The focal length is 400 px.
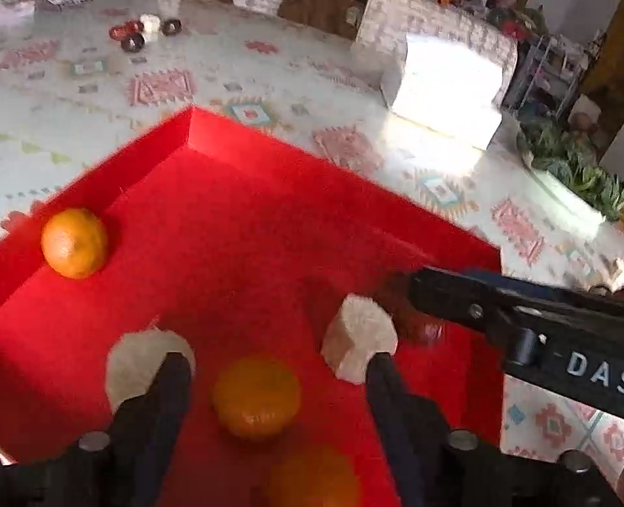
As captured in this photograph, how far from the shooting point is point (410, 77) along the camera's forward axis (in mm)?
412

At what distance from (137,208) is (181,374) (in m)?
0.143

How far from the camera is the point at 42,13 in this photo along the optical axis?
43.6cm

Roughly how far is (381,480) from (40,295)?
0.177m

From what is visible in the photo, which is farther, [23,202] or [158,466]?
[23,202]

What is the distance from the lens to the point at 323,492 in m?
0.115

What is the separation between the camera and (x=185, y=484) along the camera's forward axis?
5.05 inches

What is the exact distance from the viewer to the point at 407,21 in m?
0.814

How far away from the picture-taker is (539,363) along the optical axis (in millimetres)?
92

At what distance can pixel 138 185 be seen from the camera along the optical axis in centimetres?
23.1

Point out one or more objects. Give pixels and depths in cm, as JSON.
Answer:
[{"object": "blurred orange", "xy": [314, 490], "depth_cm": 11.5}, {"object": "red tray", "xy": [229, 202], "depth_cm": 24.5}]

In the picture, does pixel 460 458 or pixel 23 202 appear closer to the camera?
pixel 460 458

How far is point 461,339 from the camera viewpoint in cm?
22.6

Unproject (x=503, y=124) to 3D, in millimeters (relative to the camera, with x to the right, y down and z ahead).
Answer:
(331, -219, 610)

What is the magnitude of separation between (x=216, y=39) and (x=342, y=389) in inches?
18.90

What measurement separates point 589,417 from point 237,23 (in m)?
0.660

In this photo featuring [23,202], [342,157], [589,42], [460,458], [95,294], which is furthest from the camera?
[589,42]

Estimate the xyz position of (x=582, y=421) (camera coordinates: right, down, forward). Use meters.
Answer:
(0.188, 0.113, 0.214)
